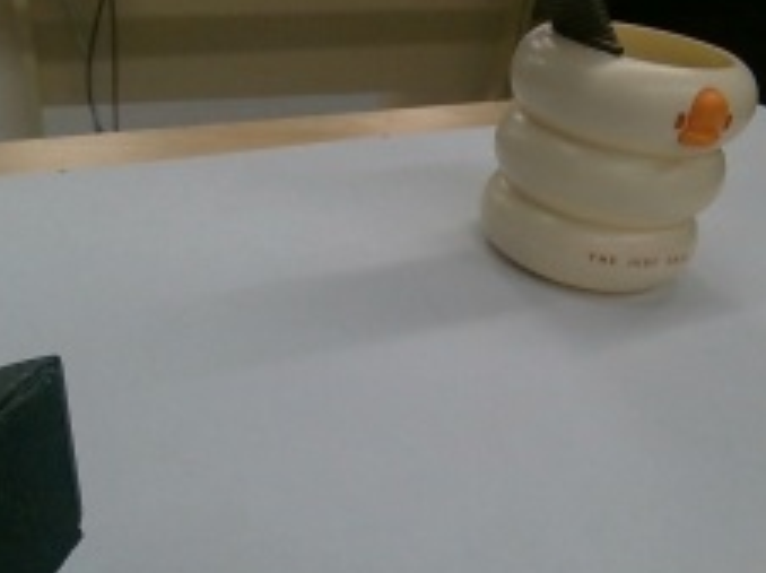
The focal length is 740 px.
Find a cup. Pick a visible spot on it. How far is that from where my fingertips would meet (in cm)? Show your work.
Where the fingertips would meet: at (421, 418), depth ~ 11.4 cm
Cup: at (621, 167), depth ~ 29.8 cm
Forward = object depth - fingertip depth = 29.8 - 11.4 = 18.4 cm
Right of the fingertips ~ 9.7 cm
Down from the fingertips ~ -9.0 cm
Total distance = sqrt(forward**2 + right**2 + down**2) = sqrt(18.4**2 + 9.7**2 + (-9.0)**2) = 22.7 cm
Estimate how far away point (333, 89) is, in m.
1.712
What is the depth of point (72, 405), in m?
0.238
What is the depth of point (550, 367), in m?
0.286
